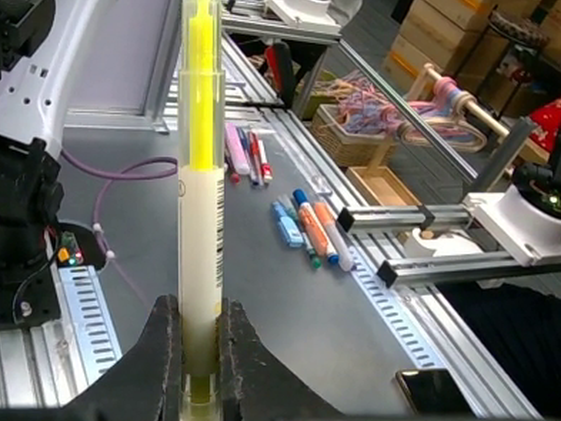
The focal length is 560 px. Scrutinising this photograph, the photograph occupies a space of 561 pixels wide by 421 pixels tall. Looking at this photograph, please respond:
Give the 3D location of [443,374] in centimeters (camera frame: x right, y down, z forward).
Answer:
(18.7, 19.1, 65.8)

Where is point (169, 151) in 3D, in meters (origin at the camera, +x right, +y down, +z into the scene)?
(-0.169, -0.088, 0.833)

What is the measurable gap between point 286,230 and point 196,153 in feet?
2.149

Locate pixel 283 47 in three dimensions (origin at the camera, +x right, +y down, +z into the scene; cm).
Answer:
(0.2, -29.4, 103.5)

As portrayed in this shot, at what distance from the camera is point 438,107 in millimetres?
2440

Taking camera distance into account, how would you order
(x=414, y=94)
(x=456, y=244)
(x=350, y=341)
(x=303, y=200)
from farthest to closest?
1. (x=414, y=94)
2. (x=456, y=244)
3. (x=303, y=200)
4. (x=350, y=341)

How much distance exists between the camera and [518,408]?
0.678m

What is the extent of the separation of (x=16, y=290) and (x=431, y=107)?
2.184 m

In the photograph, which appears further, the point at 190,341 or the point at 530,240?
the point at 530,240

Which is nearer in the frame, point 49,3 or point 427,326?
point 49,3

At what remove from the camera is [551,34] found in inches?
150.06

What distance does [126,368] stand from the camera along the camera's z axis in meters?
0.092

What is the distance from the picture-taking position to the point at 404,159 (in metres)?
2.907

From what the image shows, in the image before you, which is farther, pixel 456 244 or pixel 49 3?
pixel 456 244

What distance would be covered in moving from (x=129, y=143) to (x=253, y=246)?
0.253 m

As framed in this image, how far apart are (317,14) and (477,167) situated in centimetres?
122.0

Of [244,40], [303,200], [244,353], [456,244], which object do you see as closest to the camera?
[244,353]

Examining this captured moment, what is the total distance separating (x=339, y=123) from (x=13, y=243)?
7.569 feet

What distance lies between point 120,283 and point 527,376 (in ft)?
1.995

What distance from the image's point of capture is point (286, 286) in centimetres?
69.3

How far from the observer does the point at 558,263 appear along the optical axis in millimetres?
937

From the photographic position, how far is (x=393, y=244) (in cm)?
85.1

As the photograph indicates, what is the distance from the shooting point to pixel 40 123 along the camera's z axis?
474mm
